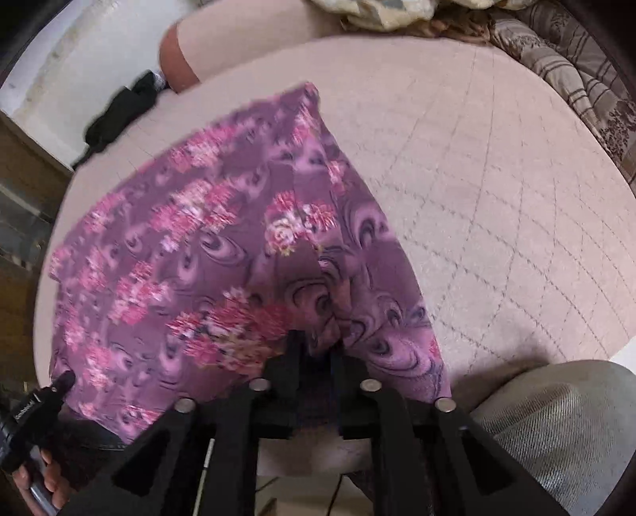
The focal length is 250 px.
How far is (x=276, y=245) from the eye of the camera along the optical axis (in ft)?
0.447

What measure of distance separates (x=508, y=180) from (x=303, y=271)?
17.6 cm

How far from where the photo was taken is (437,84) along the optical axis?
19.8 cm

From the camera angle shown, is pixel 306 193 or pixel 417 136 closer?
pixel 306 193

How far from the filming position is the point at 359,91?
219 millimetres

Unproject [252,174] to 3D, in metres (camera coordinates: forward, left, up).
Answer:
(0.162, 0.044, 0.070)

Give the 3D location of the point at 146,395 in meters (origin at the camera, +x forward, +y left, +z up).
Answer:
(0.119, 0.111, -0.081)

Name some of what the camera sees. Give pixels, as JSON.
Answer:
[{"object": "black garment", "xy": [119, 111]}]

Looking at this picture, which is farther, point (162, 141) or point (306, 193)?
point (162, 141)

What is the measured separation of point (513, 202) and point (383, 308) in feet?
0.451

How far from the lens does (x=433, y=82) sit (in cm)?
20.2

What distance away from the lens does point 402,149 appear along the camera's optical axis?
17.5cm

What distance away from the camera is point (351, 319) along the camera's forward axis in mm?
113

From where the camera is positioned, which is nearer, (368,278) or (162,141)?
(368,278)

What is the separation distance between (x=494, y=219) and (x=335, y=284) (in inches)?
4.86

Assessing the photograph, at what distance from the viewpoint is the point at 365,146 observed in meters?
0.185

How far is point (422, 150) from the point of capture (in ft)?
0.555

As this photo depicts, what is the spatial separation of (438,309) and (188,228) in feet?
0.566
